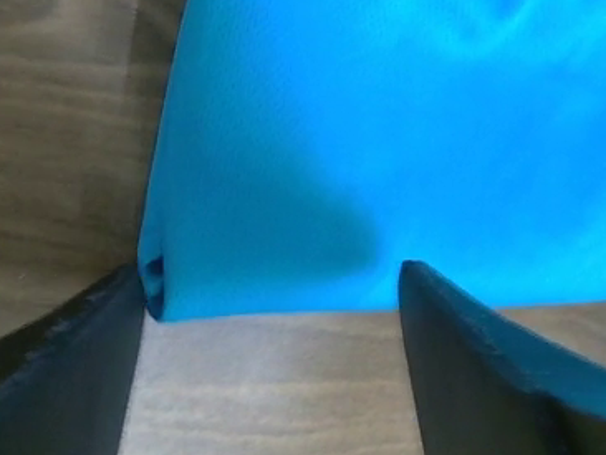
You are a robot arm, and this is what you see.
Say the depth of the point at (322, 37). [m] -> Roughly 0.139 metres from the viewpoint.
Checking: how far is the point at (151, 141) from my camera right now, in m? -> Somewhere near 0.143 metres.
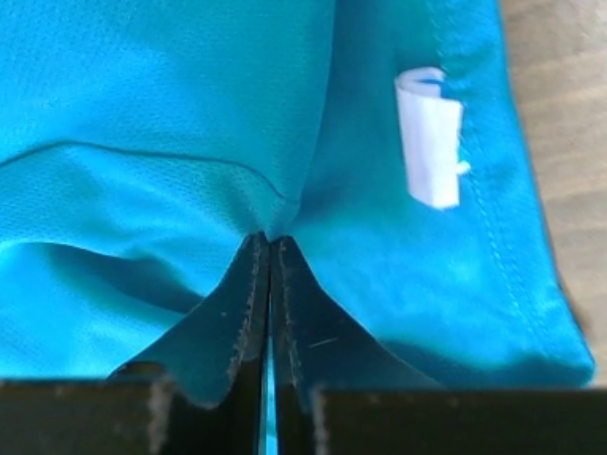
Say the depth of the point at (422, 19). [m] -> Roughly 0.146 metres from the viewpoint.
Checking: how far is the point at (552, 322) from my camera right now, in m? -> Somewhere near 0.186 metres.
